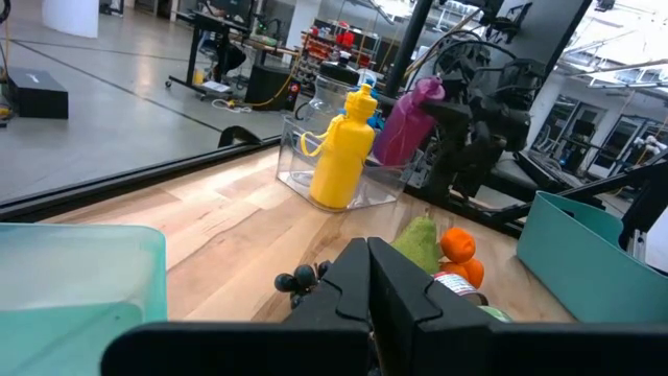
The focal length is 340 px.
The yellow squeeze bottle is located 39.2 centimetres from the end effector's fingertips.
